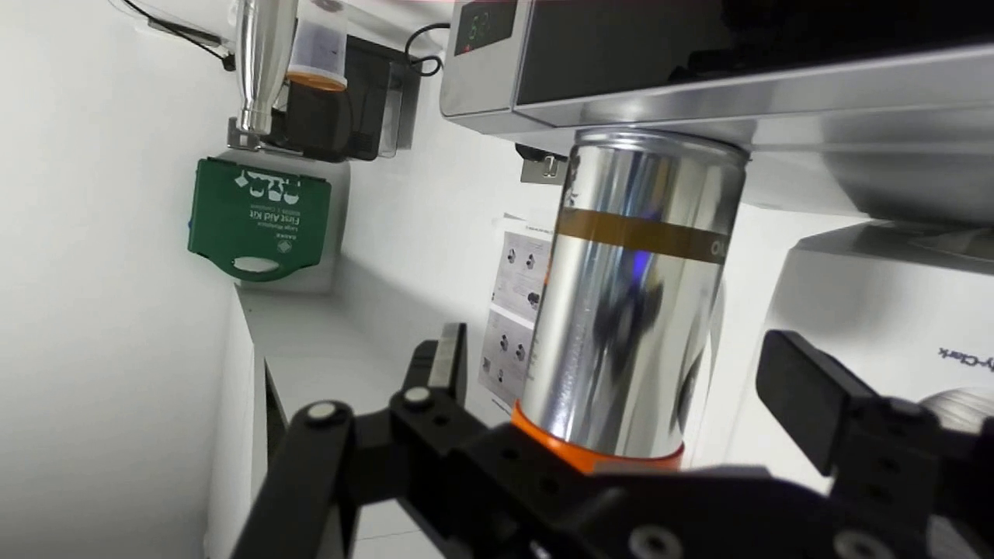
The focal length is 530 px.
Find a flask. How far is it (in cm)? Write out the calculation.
Position in the image: (263, 57)
Opposite edges: (236, 65), (286, 68)
Apparent span = sqrt((286 - 236)^2 + (68 - 65)^2) = 50 px
Real span: about 6.3 cm
Distance = focal length * real span / apparent span = 530 * 6.3 / 50 = 66.8 cm
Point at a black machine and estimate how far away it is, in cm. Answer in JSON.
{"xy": [326, 101], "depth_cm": 110.2}
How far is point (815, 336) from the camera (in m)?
0.290
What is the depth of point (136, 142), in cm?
142.1
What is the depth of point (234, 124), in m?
1.532
